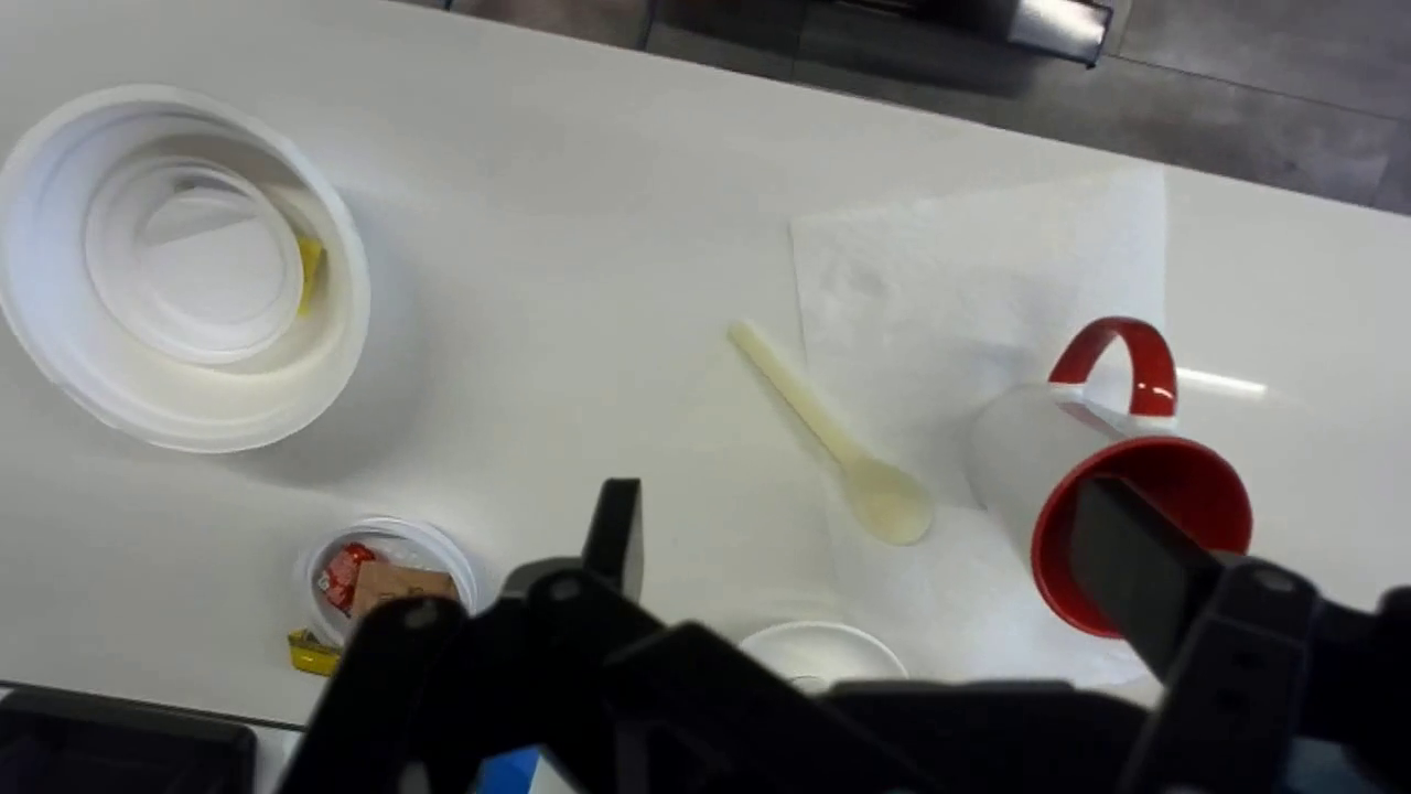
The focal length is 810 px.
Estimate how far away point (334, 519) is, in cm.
43.5
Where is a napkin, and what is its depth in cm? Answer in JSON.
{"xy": [949, 258], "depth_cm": 39.1}
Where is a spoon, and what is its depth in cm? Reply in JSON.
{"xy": [835, 435], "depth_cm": 41.9}
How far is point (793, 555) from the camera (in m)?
0.440
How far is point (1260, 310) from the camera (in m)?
0.398
